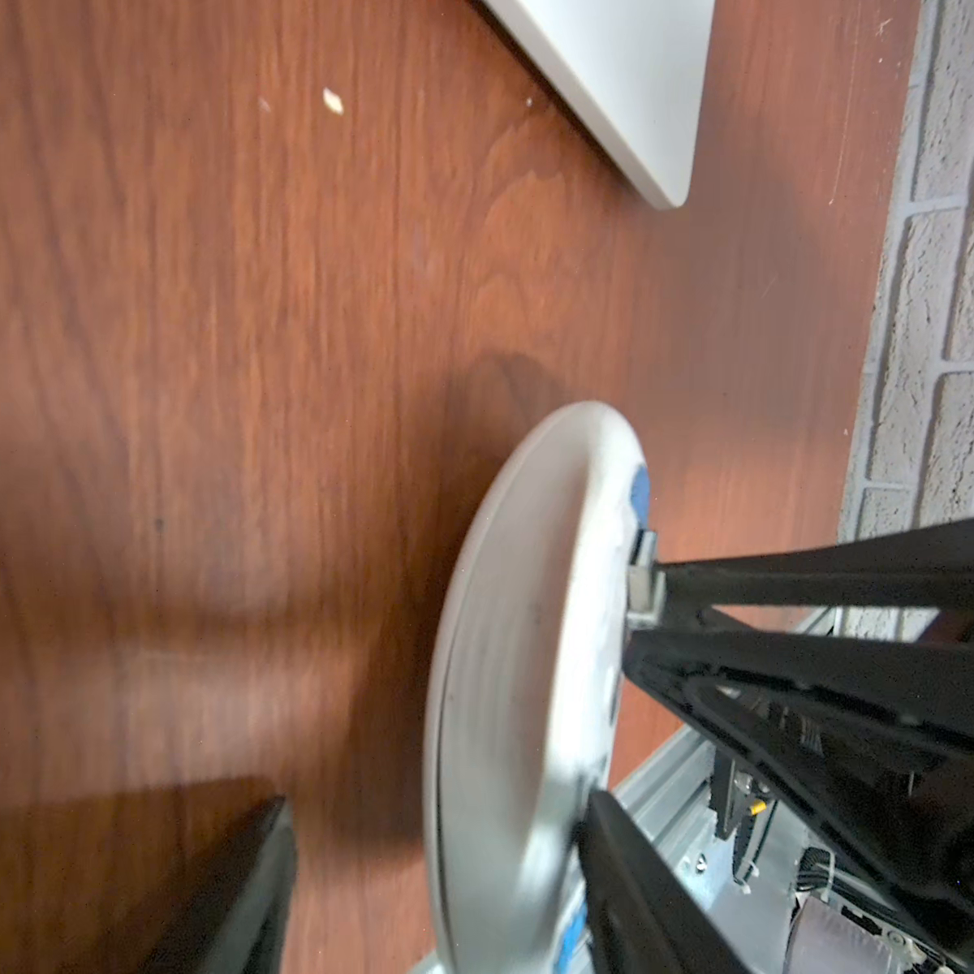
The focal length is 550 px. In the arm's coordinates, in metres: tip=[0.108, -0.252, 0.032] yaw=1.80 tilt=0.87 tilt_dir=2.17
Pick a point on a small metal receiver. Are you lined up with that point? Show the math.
Small metal receiver: pixel (644, 580)
Spot straight below the gripper: (443, 810)
Error right in the image ≈ 0.049 m
Error up in the image ≈ 0.030 m
Image right, in the arm's axes = (cos(yaw), sin(yaw)) = (cos(1.80), sin(1.80)) = (-0.227, 0.974)
Image up, in the arm's axes = (-sin(yaw), cos(yaw)) = (-0.974, -0.227)
Move = error right × image right + error up × image up = 0.049 × (-0.227, 0.974) + 0.030 × (-0.974, -0.227) = (-0.040, 0.041) m
New position = tip + move = (0.108, -0.252) + (-0.040, 0.041) = (0.068, -0.211) m
Distance to move = √((-0.040)² + 0.041²) = 0.057 m
Lined up (within 0.02 m)? 0.057 ≥ 0.02, so no
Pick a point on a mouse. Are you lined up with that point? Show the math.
Mouse: pixel (511, 674)
Spot straight below the gripper: (443, 810)
Error right in the image ≈ 0.007 m
Error up in the image ≈ 0.024 m
Image right, in the arm's axes = (cos(yaw), sin(yaw)) = (cos(1.80), sin(1.80)) = (-0.227, 0.974)
Image up, in the arm's axes = (-sin(yaw), cos(yaw)) = (-0.974, -0.227)
Move = error right × image right + error up × image up = 0.007 × (-0.227, 0.974) + 0.024 × (-0.974, -0.227) = (-0.025, 0.001) m
New position = tip + move = (0.108, -0.252) + (-0.025, 0.001) = (0.083, -0.251) m
Distance to move = √((-0.025)² + 0.001²) = 0.025 m
Lined up (within 0.02 m)? 0.025 ≥ 0.02, so no
